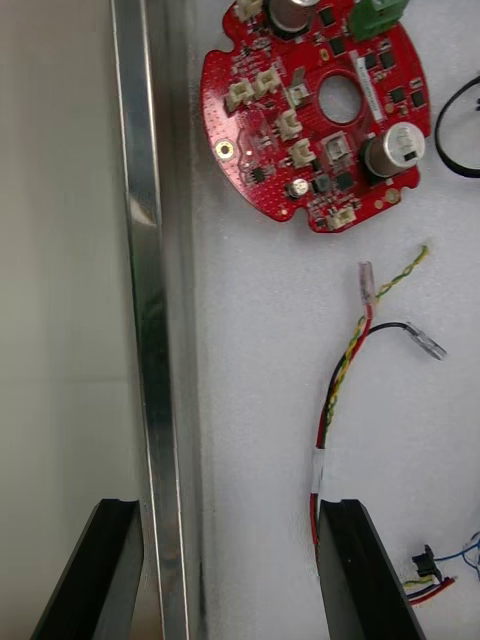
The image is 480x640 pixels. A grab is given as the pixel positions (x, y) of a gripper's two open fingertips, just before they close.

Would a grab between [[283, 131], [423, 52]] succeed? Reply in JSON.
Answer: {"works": false, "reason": "misses"}

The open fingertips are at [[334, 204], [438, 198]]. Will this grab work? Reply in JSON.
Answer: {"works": false, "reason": "slips"}

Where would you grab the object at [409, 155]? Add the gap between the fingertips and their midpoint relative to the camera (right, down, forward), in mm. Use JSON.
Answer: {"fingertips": [[364, 106], [403, 202]], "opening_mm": 38, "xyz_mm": [58, -62, 148]}

